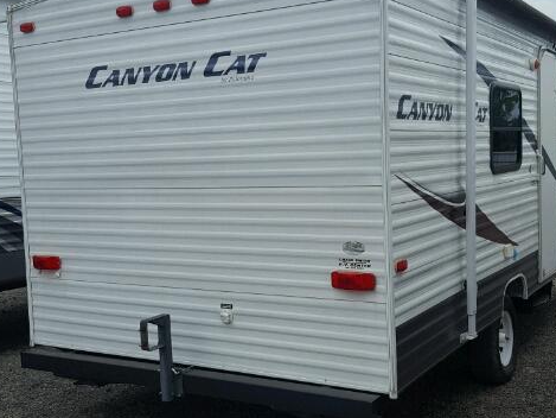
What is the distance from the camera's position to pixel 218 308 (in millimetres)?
4182

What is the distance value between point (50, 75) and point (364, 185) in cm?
229

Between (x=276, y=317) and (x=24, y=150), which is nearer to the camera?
(x=276, y=317)

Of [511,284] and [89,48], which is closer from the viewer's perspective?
[89,48]

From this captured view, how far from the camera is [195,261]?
14.0 ft

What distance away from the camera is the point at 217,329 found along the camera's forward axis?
419 centimetres

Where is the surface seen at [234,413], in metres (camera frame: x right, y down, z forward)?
(-0.29, 1.37, 4.97)

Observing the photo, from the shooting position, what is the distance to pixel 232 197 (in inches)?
161

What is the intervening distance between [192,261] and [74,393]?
6.50 feet

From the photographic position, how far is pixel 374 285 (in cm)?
367

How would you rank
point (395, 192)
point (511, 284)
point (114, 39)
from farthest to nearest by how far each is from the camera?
point (511, 284) → point (114, 39) → point (395, 192)

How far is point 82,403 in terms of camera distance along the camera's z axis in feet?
17.6

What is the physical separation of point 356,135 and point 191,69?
1.10m

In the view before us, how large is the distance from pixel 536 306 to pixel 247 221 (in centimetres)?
462

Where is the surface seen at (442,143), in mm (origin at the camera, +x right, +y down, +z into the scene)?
(966, -386, 4317)

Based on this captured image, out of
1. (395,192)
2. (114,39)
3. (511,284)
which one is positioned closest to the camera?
(395,192)

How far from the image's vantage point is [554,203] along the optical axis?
6.52 m

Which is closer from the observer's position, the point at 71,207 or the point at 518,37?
the point at 71,207

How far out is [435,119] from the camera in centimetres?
421

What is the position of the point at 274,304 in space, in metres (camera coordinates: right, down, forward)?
(-0.02, 0.51, 3.99)

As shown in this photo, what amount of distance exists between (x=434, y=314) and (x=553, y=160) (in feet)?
9.48

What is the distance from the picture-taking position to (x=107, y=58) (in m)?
4.49

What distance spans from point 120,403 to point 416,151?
2876 millimetres
